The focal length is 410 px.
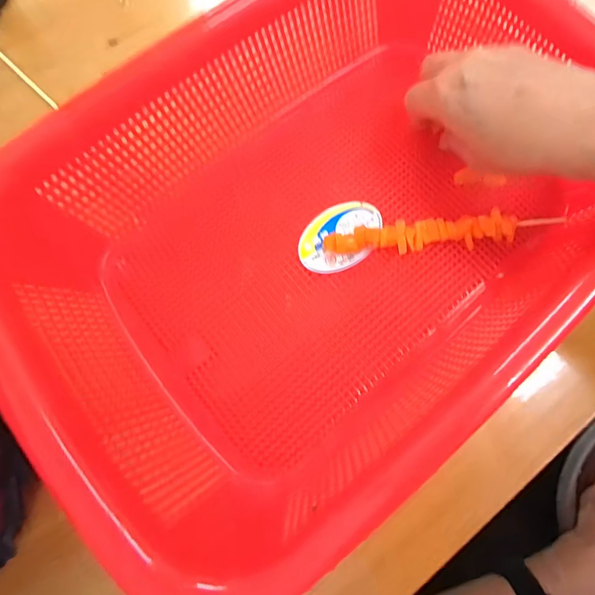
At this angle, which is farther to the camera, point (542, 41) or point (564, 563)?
point (564, 563)

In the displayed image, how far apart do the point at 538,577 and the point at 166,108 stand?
0.447 m

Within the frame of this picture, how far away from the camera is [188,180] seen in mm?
287

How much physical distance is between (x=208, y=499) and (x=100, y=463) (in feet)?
0.171

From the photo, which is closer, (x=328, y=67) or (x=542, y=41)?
(x=542, y=41)

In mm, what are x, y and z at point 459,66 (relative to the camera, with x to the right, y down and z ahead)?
(83, -118, 182)

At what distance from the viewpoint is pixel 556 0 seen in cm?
18.7

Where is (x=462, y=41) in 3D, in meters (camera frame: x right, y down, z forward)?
(0.116, -0.181, 0.250)

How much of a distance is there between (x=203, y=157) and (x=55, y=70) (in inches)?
5.91

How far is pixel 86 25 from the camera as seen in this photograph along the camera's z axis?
1.100ft

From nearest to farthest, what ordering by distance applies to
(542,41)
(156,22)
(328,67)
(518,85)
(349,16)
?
(518,85) < (542,41) < (349,16) < (328,67) < (156,22)

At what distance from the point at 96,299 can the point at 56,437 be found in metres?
0.102

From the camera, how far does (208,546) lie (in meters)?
0.187

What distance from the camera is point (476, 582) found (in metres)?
0.356

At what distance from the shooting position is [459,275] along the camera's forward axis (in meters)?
0.245

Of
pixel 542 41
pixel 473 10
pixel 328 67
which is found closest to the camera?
pixel 542 41

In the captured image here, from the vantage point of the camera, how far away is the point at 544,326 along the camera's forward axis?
17.2cm

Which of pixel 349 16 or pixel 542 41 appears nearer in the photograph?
pixel 542 41

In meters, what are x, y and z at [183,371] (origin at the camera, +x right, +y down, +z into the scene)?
(-0.064, 0.041, 0.264)

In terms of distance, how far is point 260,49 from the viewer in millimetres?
242

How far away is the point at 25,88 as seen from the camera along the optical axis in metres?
0.329

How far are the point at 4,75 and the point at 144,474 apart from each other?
31.9 cm

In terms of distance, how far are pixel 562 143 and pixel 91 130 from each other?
0.233m
